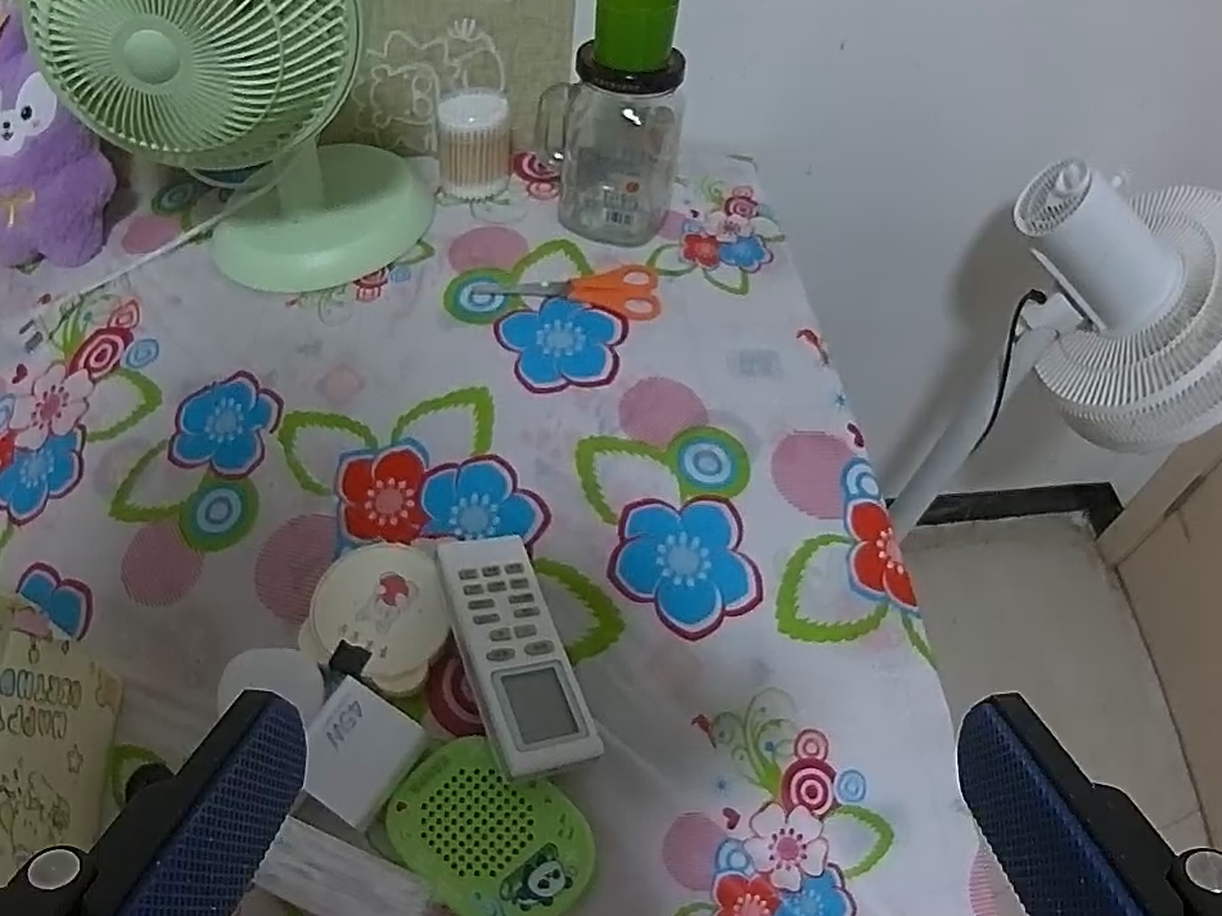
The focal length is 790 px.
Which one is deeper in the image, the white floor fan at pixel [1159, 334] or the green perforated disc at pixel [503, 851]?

The white floor fan.

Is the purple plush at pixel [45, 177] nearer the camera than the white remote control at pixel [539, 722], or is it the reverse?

The white remote control.

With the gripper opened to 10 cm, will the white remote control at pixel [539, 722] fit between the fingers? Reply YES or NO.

YES.

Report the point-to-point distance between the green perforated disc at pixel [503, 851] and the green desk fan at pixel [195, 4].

About 42.6 cm.

